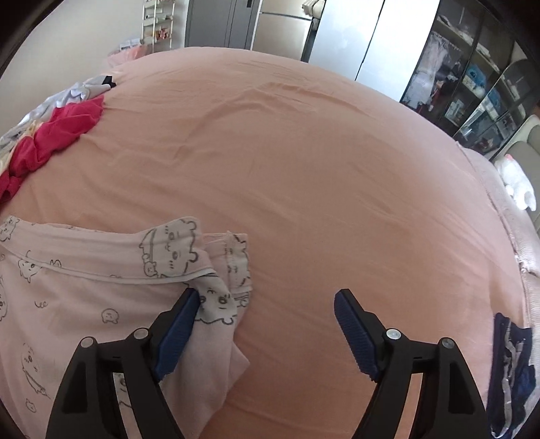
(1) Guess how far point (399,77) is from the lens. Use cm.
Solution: About 106.2 cm.
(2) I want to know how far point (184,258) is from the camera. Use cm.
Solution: About 9.8 cm.
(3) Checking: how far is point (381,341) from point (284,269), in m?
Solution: About 0.079 m.
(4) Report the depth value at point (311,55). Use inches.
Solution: About 48.6 in.
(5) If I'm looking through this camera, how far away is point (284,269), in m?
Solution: About 0.131 m.
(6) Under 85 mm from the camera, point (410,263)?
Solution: No.
